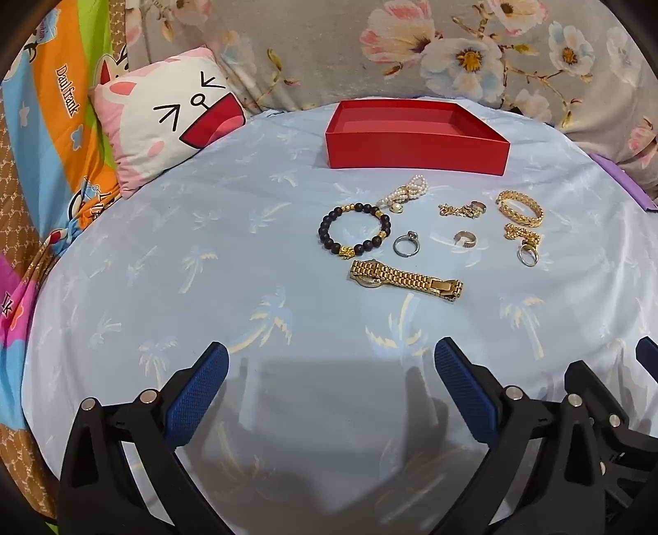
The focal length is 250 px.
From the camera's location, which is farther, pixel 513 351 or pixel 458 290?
pixel 458 290

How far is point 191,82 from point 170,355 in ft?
1.924

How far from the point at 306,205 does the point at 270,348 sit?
0.152 metres

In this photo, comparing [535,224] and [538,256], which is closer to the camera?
[538,256]

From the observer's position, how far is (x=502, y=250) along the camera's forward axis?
0.174 meters

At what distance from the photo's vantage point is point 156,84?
0.349 m

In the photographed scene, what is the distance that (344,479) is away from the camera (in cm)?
8.7

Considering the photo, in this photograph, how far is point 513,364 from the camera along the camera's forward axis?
11.1 centimetres

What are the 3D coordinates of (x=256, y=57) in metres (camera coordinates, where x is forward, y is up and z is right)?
(0.459, 0.534, -0.184)

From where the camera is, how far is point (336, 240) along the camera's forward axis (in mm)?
204

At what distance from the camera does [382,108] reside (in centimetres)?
42.7

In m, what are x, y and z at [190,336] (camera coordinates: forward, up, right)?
(0.153, -0.048, -0.097)

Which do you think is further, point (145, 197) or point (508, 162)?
point (145, 197)

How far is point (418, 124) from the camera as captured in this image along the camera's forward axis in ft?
1.360

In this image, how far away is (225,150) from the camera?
1.448 feet

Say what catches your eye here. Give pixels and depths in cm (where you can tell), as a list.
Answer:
- plain silver-toned ring [527,255]
- knotted white pearl strand [405,194]
- wide braided gold bangle [520,208]
- open red box [415,152]: 27.2 cm
- small gold ear cuff [465,240]: 18.8 cm
- pale blue palm-print sheet [206,268]: 20.0 cm

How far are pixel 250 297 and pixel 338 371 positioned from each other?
0.271ft

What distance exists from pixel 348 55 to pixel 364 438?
677mm
